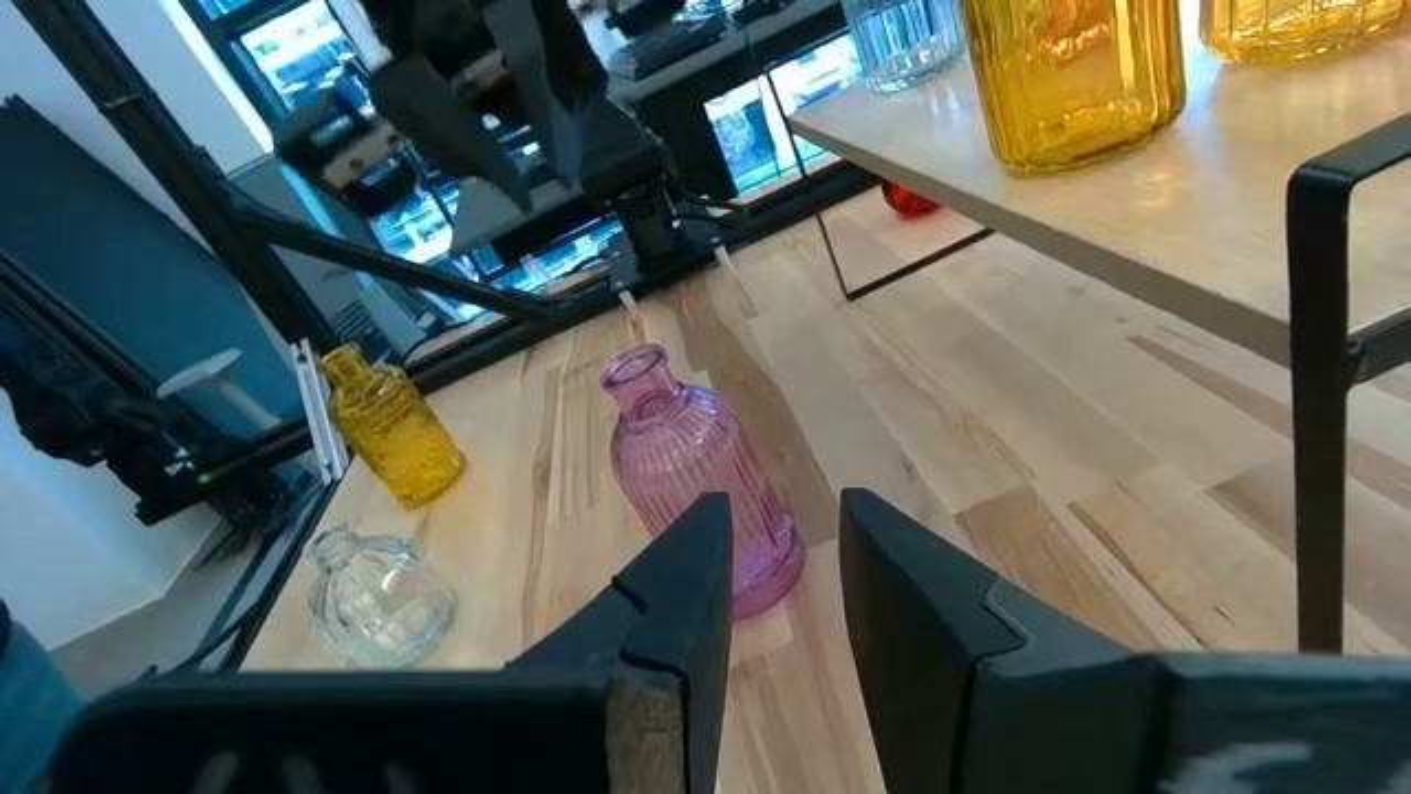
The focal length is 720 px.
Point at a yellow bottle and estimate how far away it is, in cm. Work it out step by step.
Pixel: (384, 420)
Opposite edges: (335, 351), (437, 492)
Apparent size = √((437 − 335)² + (492 − 351)²) = 174 px
True size ≈ 13.0 cm
Distance = focal length × true size ÷ apparent size = 720 × 13.0 ÷ 174 = 53.8 cm
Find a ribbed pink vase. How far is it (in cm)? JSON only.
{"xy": [684, 455], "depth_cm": 29.0}
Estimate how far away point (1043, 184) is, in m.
0.236
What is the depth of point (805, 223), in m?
0.734
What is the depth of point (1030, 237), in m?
0.225
